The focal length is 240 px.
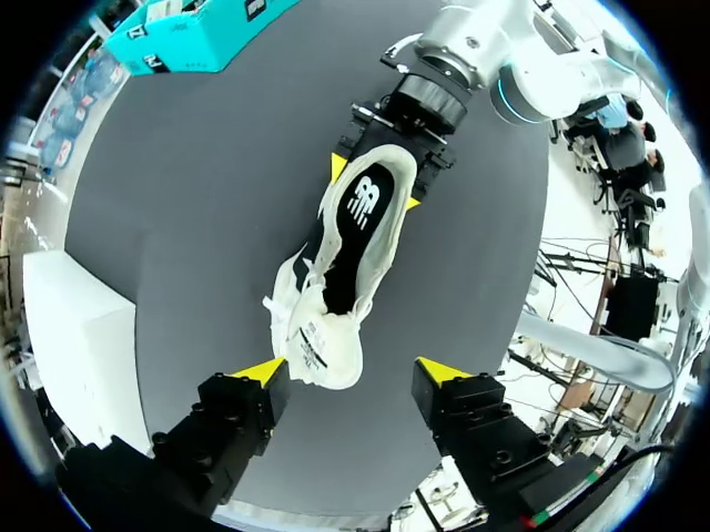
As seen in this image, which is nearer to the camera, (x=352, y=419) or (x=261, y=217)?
(x=261, y=217)

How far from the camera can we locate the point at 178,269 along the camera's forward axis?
26.7cm

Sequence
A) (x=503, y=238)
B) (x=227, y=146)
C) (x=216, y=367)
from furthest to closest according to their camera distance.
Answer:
1. (x=503, y=238)
2. (x=216, y=367)
3. (x=227, y=146)

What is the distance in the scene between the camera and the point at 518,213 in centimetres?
35.7

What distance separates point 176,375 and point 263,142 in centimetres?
38.7

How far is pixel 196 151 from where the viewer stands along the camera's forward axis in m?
0.25

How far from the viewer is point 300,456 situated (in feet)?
1.08

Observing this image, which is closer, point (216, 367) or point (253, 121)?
point (253, 121)

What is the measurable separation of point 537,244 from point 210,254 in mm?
586

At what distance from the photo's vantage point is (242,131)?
26.2 cm

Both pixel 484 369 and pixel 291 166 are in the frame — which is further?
pixel 484 369

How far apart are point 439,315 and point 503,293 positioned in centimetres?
14.4

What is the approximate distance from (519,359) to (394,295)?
3.643 feet

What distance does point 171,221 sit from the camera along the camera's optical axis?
25.7 centimetres

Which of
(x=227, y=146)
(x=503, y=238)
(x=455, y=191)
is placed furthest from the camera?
(x=503, y=238)

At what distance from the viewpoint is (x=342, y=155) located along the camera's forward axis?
239 millimetres

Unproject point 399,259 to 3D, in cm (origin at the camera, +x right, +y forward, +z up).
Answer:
(6.5, 32.2, 1.6)

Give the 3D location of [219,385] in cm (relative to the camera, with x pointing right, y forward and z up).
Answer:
(-5.0, 6.9, -4.2)

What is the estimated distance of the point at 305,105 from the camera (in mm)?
274

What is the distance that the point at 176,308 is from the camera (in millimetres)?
271

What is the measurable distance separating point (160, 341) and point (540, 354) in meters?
2.24

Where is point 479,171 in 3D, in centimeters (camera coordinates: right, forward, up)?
(21.7, 33.3, 17.2)

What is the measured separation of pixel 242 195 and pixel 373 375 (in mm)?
319
